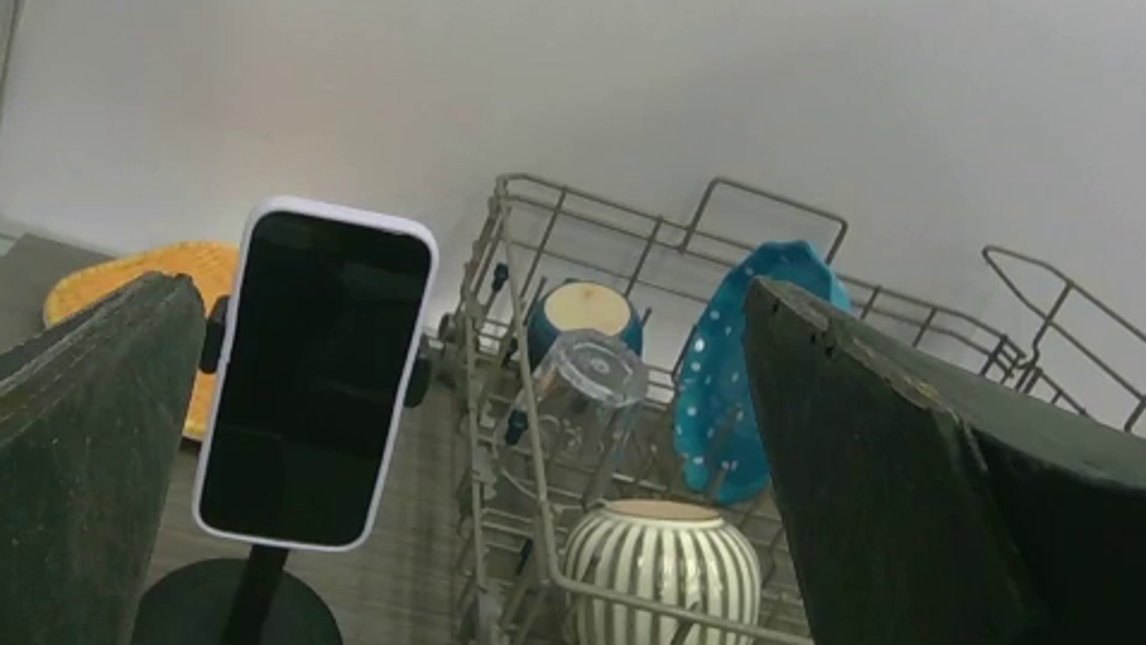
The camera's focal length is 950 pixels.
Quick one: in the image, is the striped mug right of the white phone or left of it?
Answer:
Right
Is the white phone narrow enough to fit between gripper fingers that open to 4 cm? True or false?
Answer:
False
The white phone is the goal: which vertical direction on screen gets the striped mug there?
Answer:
Up
